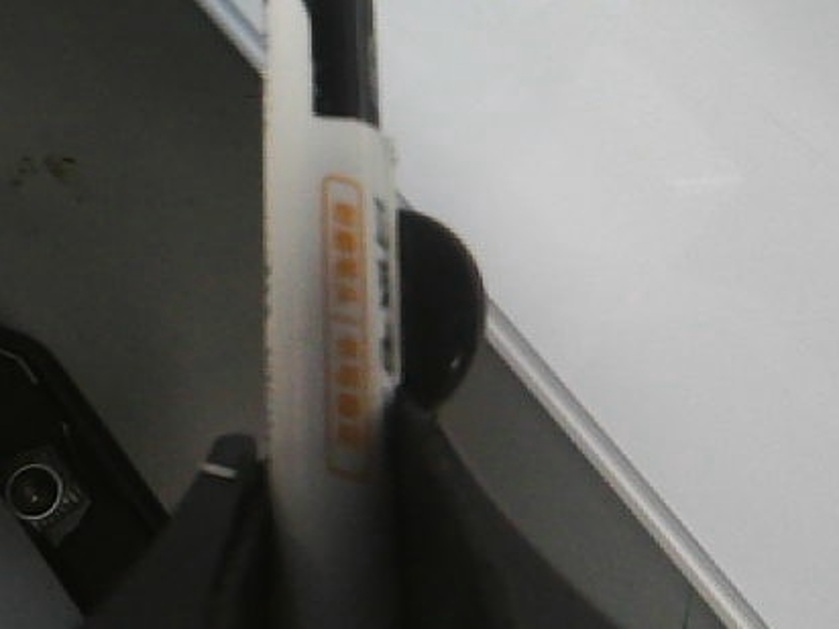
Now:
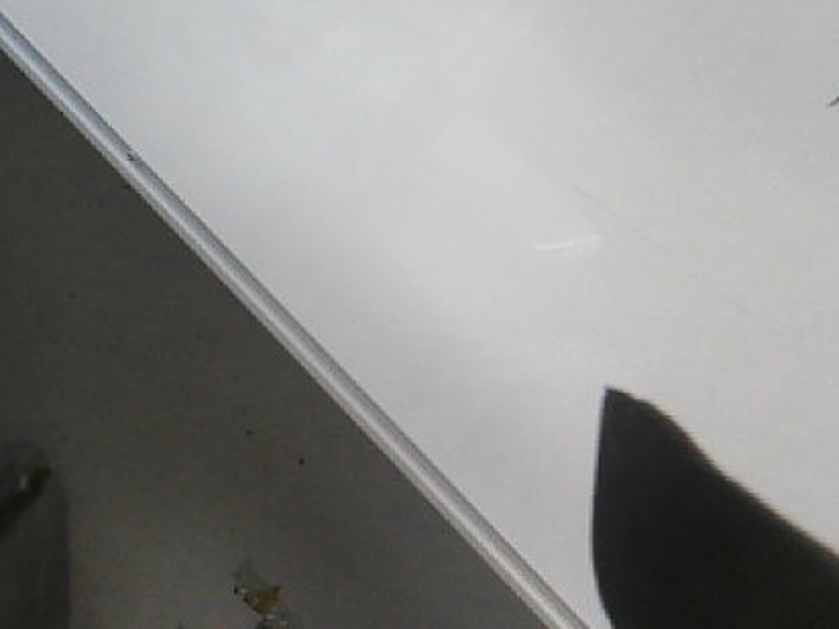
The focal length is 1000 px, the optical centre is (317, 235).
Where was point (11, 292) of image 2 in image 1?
[131, 189]
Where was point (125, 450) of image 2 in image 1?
[236, 349]
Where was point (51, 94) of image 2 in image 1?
out of view
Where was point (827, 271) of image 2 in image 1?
out of view
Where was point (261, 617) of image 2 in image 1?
hidden
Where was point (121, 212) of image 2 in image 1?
[239, 115]
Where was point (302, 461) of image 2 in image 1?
hidden
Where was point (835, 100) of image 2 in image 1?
out of view
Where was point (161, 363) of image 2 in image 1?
hidden
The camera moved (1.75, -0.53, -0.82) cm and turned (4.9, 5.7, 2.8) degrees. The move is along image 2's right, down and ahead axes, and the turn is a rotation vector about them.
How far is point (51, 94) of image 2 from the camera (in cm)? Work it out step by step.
Same point in image 1: out of view, so can't triangulate
Estimated depth ~ 50.8 cm
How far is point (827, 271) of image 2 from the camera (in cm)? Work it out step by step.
Same point in image 1: out of view, so can't triangulate
Estimated depth ~ 32.6 cm
